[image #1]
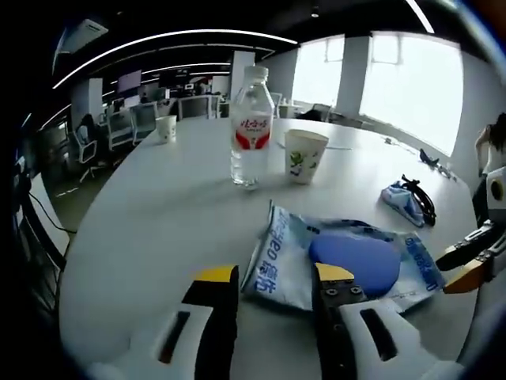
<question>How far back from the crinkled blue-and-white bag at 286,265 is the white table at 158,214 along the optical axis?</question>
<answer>about 1.9 inches</answer>
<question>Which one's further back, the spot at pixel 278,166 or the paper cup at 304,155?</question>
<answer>the spot at pixel 278,166</answer>
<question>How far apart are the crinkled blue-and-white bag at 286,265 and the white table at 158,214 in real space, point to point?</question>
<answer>about 6.7 inches</answer>
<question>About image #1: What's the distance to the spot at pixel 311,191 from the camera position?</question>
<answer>about 10.4 inches</answer>
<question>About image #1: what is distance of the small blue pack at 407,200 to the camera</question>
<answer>about 8.8 inches</answer>
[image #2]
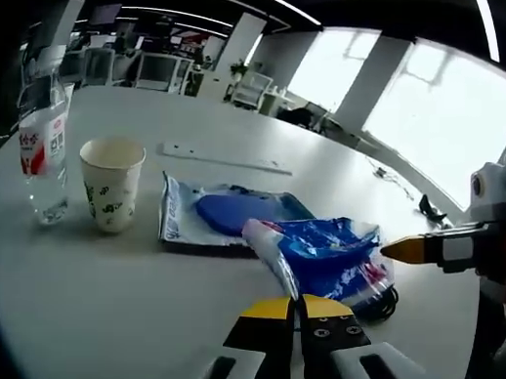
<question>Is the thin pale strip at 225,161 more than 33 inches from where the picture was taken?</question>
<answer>nope</answer>
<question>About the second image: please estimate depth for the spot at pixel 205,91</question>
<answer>about 104.1 inches</answer>
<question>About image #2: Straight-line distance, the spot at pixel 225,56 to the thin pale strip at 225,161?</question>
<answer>about 209.1 inches</answer>
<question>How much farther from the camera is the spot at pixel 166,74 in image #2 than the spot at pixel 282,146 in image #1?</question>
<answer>50.1 inches</answer>
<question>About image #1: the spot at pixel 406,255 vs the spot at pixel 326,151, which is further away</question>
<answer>the spot at pixel 326,151</answer>
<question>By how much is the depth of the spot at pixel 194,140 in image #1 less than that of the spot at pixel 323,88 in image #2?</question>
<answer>106.5 inches</answer>
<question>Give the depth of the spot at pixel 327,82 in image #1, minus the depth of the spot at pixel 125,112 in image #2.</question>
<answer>92.1 inches</answer>
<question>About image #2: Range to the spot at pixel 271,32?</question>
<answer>about 185.5 inches</answer>
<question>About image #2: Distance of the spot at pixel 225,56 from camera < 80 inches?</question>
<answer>nope</answer>
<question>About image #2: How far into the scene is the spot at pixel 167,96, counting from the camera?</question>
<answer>about 27.6 inches</answer>
